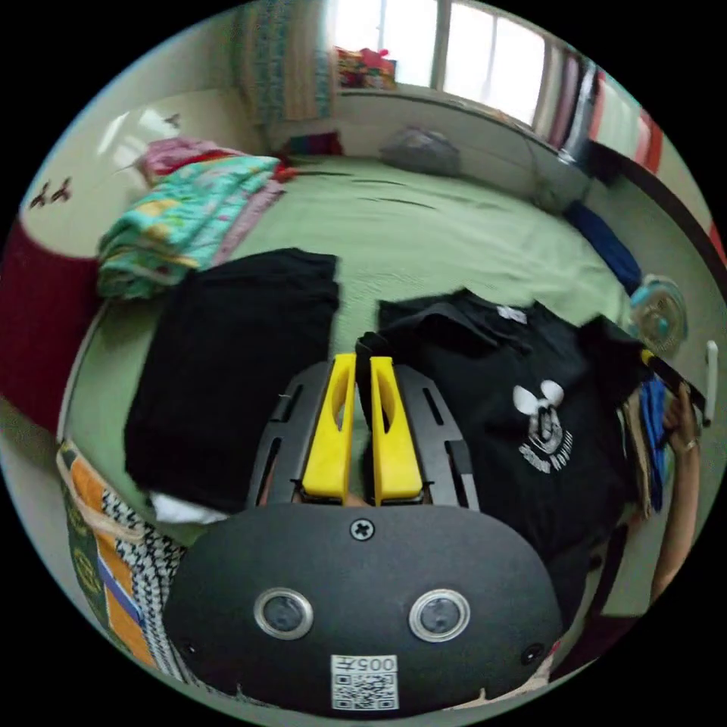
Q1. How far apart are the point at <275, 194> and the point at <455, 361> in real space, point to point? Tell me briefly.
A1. Looks like 24.8 in.

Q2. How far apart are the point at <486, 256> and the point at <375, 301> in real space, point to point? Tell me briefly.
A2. Looks like 11.6 in.

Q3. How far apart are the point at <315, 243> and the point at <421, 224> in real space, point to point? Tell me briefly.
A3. Looks like 9.7 in.

